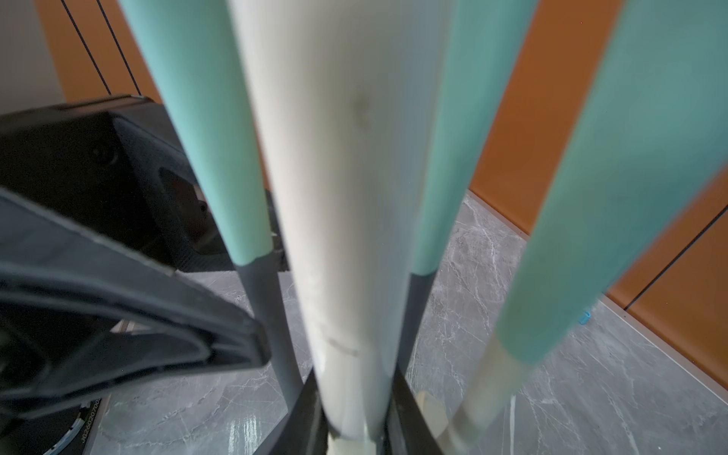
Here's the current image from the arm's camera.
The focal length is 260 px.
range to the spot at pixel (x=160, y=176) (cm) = 9.5
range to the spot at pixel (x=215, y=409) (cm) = 30.0
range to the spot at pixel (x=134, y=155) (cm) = 9.4
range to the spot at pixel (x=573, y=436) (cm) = 28.0
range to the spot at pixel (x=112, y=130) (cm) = 9.1
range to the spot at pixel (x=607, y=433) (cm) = 28.3
